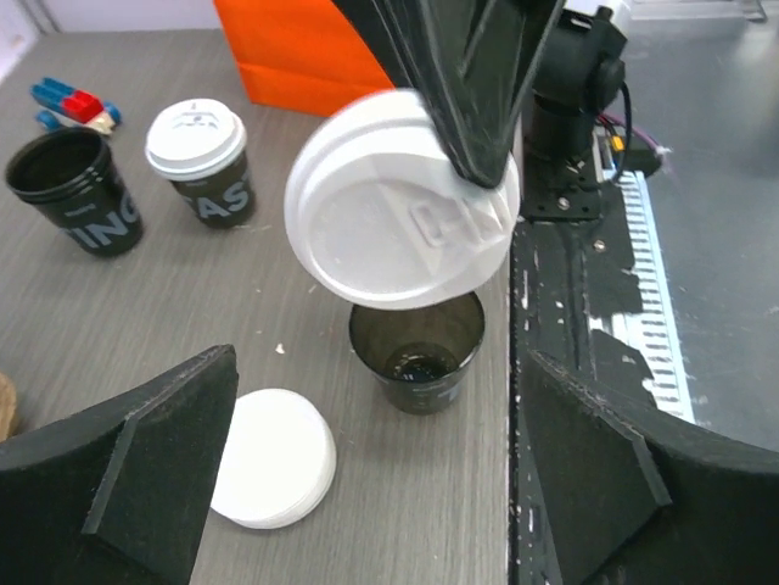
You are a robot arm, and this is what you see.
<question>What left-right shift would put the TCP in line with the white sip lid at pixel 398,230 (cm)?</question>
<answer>0.7 right</answer>
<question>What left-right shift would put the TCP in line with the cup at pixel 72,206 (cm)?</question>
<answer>26.9 left</answer>
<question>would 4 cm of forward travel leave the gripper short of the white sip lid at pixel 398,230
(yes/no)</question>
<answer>Yes.</answer>
